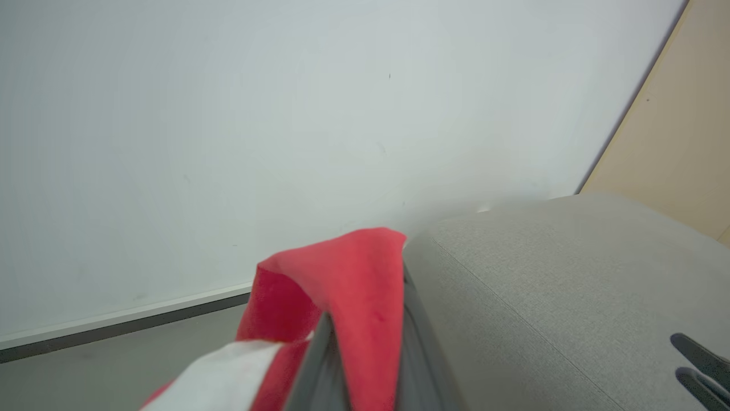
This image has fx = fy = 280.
> What's farther from the viewpoint: pixel (129,246) or pixel (649,164)?
pixel (649,164)
> Depth of pixel (195,241) from the viewer, in centimetres?
59.6
> What distance is pixel (553,380) from the camera at, in centimetres?
39.6
> Determine whether pixel (485,68) or pixel (272,47) is closer to the camera.
pixel (272,47)
> Pixel (552,298) — depth, in centimetres?
46.4
> Measure pixel (552,298) to pixel (129,246), straight line. (in centimetres)
78.8
